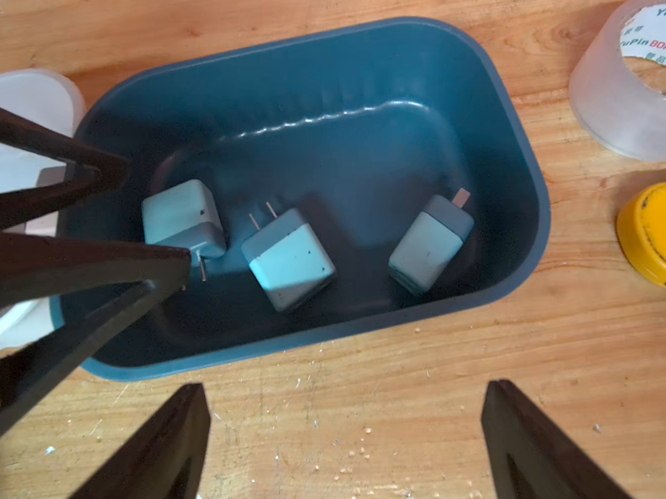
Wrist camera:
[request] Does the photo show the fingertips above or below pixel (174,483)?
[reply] Above.
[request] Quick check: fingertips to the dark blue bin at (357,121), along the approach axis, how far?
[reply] 20.3 cm.
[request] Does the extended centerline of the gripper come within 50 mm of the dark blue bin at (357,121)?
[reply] Yes.
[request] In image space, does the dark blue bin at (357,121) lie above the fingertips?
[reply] Yes.
